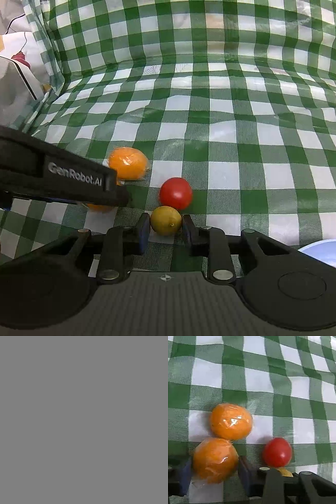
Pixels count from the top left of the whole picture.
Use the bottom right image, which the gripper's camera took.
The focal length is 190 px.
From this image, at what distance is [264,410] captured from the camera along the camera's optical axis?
217mm

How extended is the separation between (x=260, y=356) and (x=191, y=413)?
0.120 meters

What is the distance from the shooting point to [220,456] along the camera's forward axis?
0.135m

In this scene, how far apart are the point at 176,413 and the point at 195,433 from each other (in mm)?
27

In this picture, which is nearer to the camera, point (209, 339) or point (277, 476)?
point (277, 476)

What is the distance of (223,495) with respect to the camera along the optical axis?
0.172 m

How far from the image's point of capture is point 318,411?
25.3 cm

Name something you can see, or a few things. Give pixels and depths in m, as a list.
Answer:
- red tomato (277, 451): 0.191 m
- plastic-wrapped orange (215, 463): 0.133 m

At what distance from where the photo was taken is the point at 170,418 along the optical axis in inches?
6.62

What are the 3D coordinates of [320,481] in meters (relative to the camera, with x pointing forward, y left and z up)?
(0.093, -0.037, -0.031)

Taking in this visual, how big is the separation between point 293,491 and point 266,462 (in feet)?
0.331

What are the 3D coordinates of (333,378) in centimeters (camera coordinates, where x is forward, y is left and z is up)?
(29.3, -13.6, 6.6)

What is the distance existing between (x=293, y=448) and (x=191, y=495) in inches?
4.94

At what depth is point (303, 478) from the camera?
9.5 centimetres

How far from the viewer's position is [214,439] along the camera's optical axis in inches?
5.73

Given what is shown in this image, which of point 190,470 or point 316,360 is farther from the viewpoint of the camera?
point 316,360

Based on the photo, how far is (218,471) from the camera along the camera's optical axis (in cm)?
13.4

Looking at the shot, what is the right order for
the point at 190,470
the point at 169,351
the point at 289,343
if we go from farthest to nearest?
the point at 289,343 > the point at 169,351 > the point at 190,470
